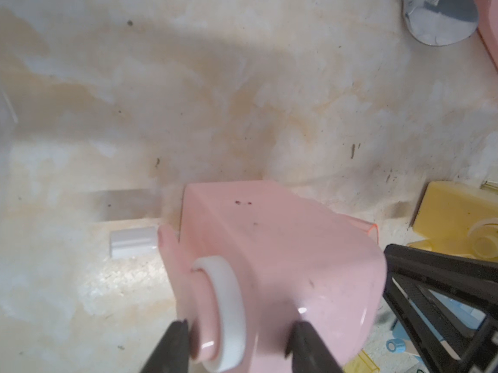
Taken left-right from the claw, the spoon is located 5.0 in right.
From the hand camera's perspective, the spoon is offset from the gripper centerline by 3.5 in up.
